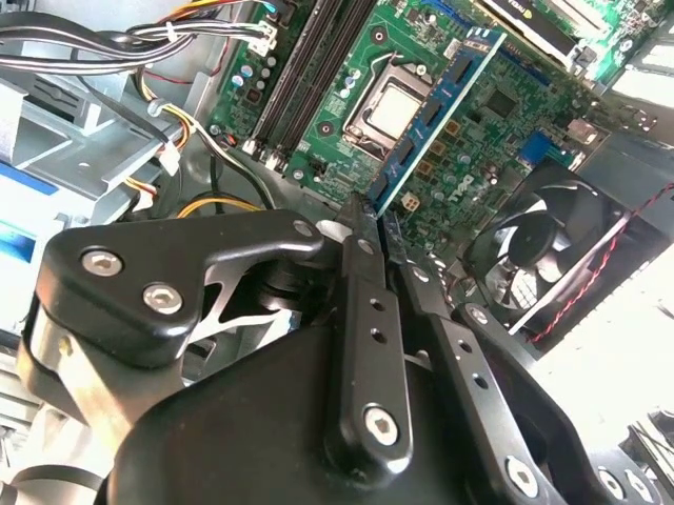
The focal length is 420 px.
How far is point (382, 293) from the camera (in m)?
0.10
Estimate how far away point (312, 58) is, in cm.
29.0
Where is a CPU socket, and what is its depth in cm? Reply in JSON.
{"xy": [390, 104], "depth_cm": 30.7}
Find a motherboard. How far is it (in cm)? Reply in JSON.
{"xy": [398, 83], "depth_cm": 29.9}
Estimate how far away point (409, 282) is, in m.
0.12
